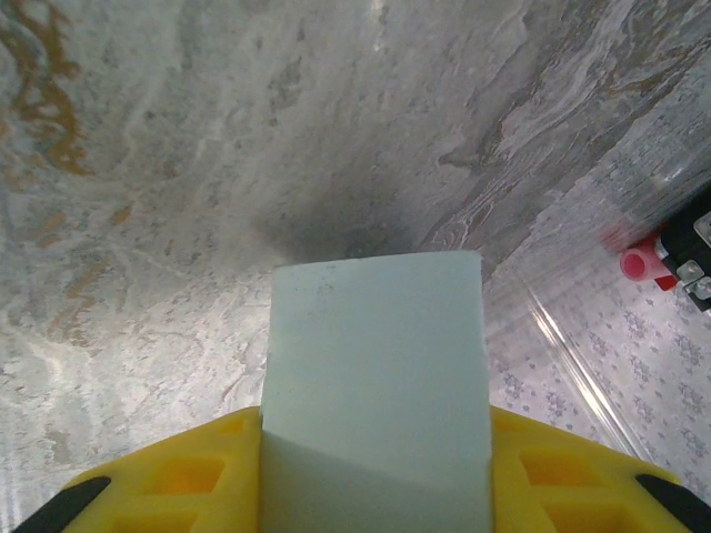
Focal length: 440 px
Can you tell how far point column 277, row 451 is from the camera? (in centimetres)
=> 7
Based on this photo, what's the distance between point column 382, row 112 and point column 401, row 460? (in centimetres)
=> 6
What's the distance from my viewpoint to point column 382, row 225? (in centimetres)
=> 11
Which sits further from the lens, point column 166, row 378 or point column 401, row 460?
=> point column 166, row 378
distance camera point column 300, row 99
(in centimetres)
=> 6
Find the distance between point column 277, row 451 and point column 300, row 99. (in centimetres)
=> 6
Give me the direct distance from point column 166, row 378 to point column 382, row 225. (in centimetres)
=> 8
